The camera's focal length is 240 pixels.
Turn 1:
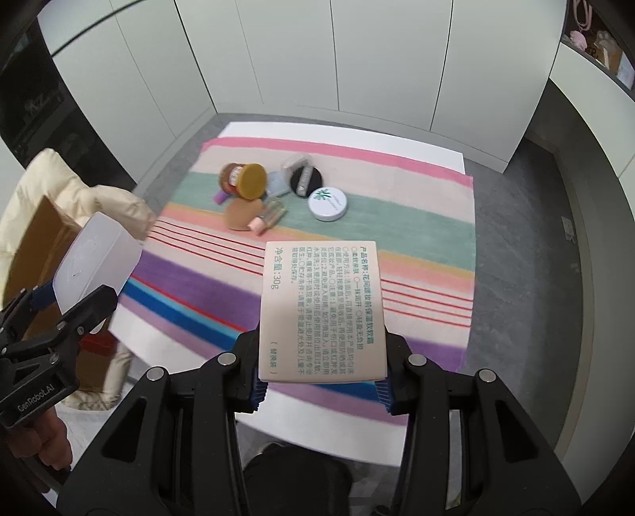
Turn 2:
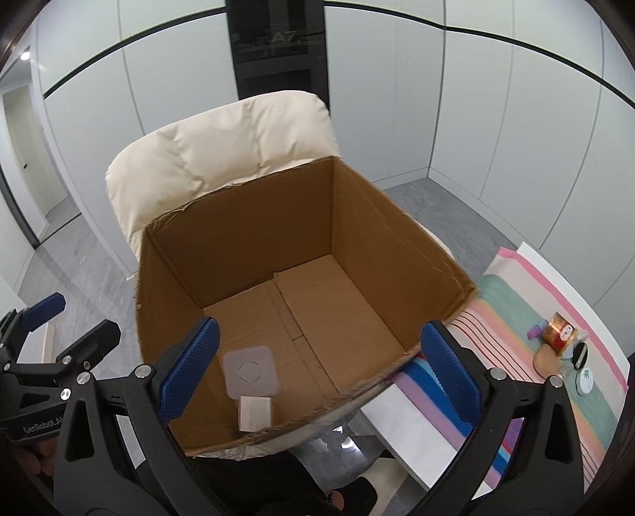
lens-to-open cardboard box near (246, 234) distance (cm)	35.9
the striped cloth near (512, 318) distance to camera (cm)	32.1
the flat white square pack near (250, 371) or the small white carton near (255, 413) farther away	flat white square pack
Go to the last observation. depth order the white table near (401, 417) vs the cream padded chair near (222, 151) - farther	cream padded chair
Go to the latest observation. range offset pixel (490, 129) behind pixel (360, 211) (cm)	56.8
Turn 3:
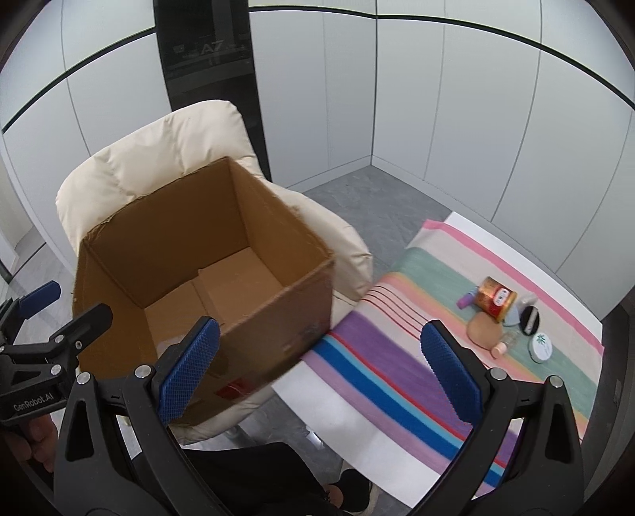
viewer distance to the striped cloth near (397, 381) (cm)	28.5
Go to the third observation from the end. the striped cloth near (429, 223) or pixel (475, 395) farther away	striped cloth near (429, 223)
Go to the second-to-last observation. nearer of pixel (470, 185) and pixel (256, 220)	pixel (256, 220)
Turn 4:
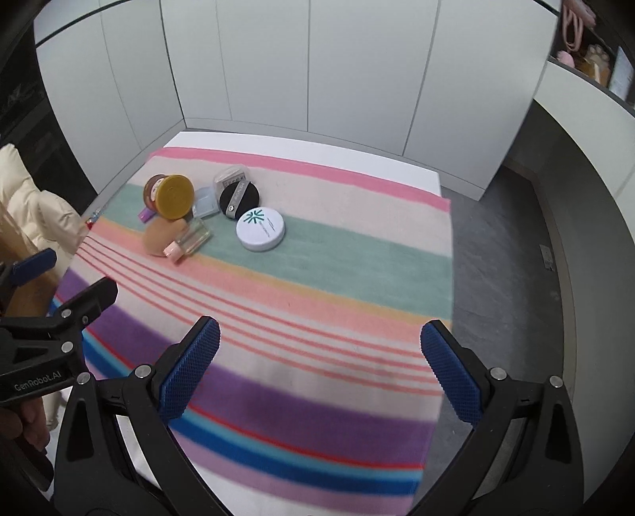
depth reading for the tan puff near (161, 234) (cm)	26.1
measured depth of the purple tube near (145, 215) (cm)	28.8
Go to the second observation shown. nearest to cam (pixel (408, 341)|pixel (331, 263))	pixel (408, 341)
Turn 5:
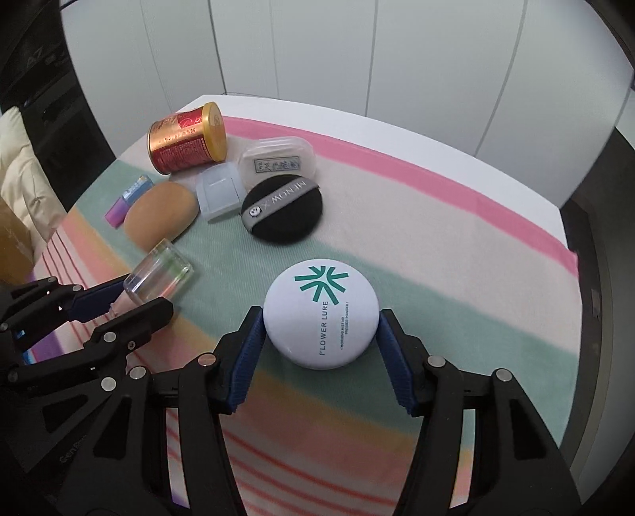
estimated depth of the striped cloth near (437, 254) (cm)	14.8
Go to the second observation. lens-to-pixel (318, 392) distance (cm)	31.3
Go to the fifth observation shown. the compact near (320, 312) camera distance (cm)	9.9
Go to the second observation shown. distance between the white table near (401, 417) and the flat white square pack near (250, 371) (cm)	22.0
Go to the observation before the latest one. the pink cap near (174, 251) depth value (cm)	24.5
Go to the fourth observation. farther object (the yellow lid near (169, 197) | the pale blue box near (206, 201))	pale blue box
